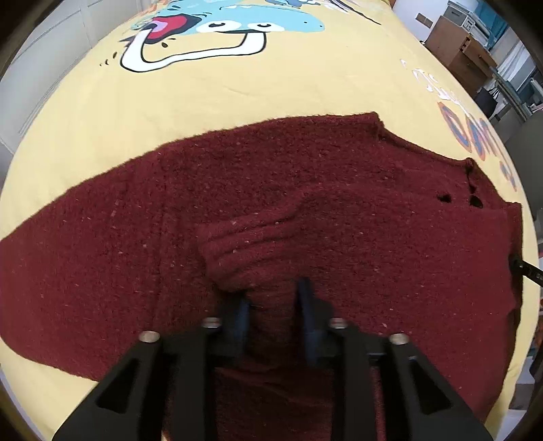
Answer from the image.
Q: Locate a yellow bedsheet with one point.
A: (238, 98)
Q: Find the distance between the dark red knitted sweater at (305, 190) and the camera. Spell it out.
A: eleven centimetres
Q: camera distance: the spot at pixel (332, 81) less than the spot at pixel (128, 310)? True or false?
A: false
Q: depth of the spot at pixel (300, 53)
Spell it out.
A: eighteen centimetres
